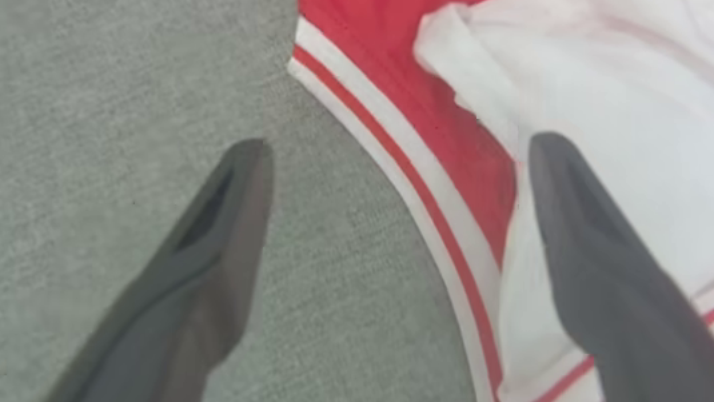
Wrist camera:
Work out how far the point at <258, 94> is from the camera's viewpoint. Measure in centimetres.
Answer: approx. 19.9 cm
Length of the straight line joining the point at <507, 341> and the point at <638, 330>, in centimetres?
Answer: approx. 10.9 cm
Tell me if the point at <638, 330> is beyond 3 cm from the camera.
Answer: yes
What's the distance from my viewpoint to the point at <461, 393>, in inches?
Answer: approx. 7.4 in
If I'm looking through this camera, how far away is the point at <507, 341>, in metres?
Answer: approx. 0.178 m
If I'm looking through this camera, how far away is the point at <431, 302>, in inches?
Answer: approx. 7.5 in
